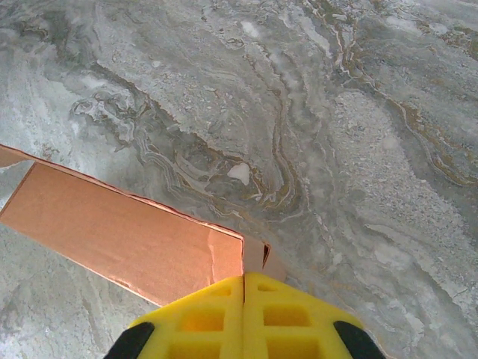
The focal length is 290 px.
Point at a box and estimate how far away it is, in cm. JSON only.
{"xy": [153, 250], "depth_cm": 13.5}
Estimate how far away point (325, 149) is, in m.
0.250
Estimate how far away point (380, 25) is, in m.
0.292
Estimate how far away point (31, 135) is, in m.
0.332
